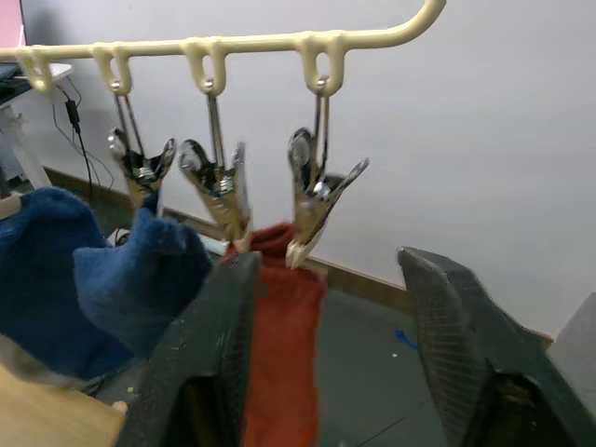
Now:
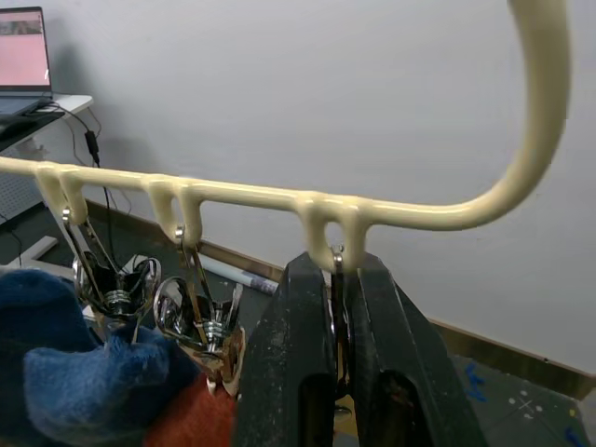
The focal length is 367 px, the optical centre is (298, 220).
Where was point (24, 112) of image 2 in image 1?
[2, 78]
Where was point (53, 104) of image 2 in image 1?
hidden
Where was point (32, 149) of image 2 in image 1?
[10, 117]
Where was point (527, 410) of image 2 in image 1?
hidden
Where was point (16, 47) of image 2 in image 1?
out of view
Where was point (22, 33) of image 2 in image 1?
out of view
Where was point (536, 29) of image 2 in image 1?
out of view
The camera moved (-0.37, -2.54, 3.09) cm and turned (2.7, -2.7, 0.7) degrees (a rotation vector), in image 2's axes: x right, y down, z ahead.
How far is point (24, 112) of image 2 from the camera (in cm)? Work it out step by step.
Match in image 1: (2, 78)
Lens distortion: small
Corrected for the turn = (2, 78) rotated by (-2.7, 2.7, -0.7) degrees = (32, 105)
Shift in x = 32 − 24 = 8 px, too small to triangulate
Estimated depth ≈ 92.4 cm
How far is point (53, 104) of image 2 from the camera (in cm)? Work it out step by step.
Match in image 1: hidden, so can't triangulate
Estimated depth ≈ 95.9 cm
